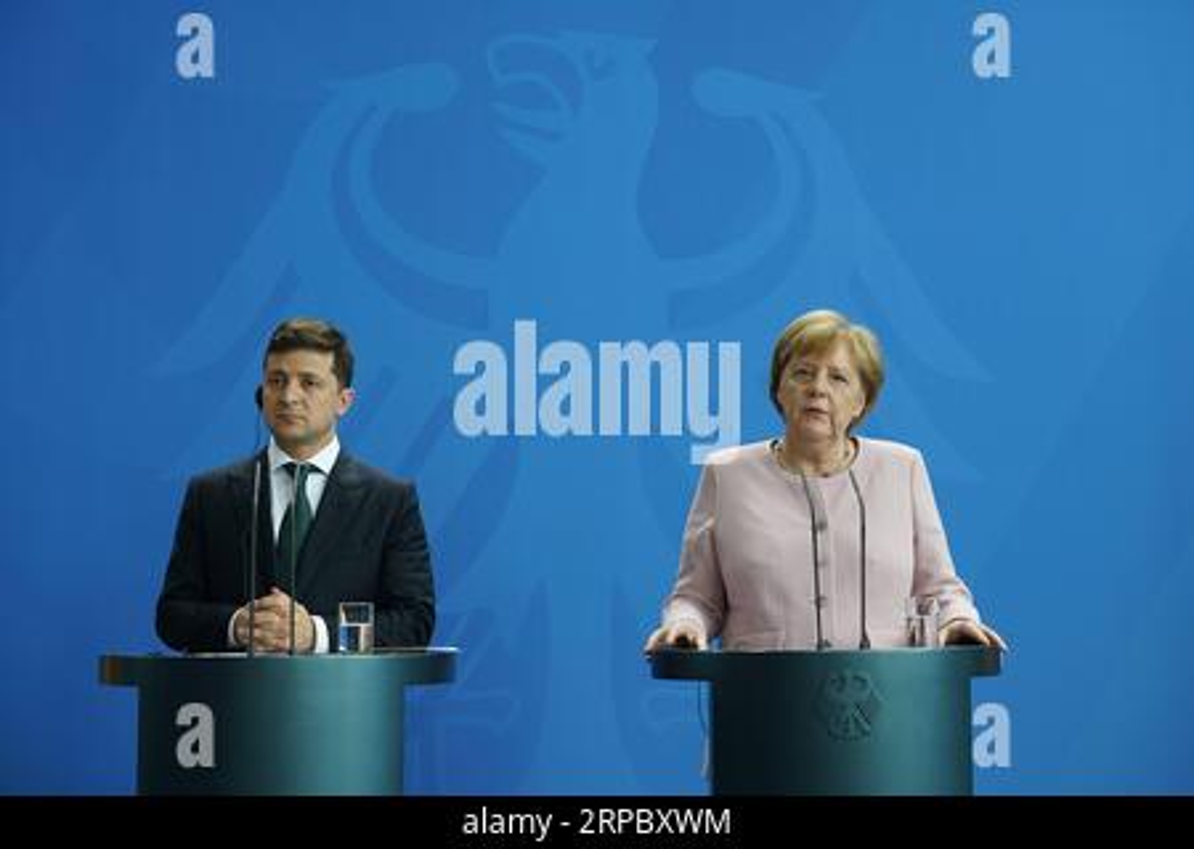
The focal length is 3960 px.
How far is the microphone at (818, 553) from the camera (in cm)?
812.1
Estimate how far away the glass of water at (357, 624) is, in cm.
800.8
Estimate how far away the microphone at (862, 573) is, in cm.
809.4
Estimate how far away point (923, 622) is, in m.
7.883
